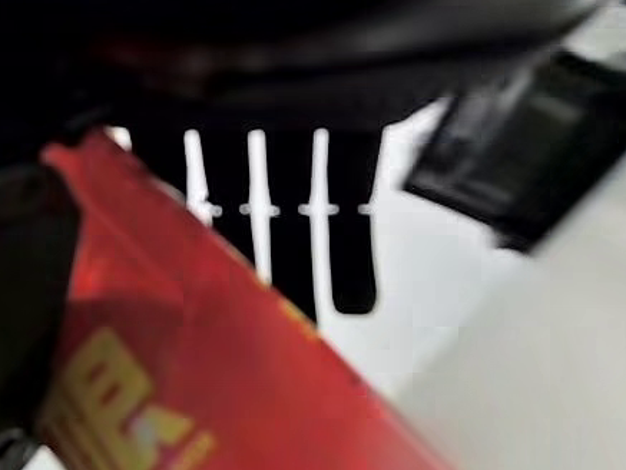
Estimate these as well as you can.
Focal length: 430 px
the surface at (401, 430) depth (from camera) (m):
0.097
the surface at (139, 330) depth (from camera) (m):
0.087
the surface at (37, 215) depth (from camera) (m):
0.062
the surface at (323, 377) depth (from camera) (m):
0.097
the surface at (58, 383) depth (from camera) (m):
0.080
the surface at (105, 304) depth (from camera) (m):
0.086
